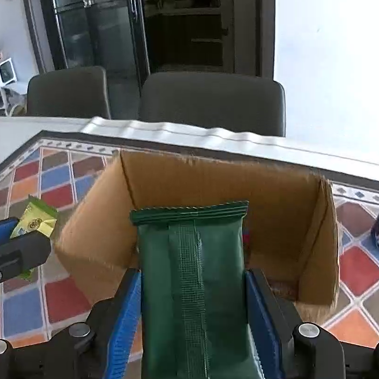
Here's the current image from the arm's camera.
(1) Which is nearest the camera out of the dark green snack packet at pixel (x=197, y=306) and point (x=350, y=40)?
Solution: The dark green snack packet at pixel (x=197, y=306) is closest.
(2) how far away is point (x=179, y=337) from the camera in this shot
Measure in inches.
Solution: Looks like 4.0 in.
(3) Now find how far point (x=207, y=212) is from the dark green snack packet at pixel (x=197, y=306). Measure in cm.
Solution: 3.9 cm or so.
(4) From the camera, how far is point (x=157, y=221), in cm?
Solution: 12.1 cm.
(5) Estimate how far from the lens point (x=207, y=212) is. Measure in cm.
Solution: The depth is 12.2 cm.
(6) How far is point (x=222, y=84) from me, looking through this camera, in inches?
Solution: Around 25.9 in.
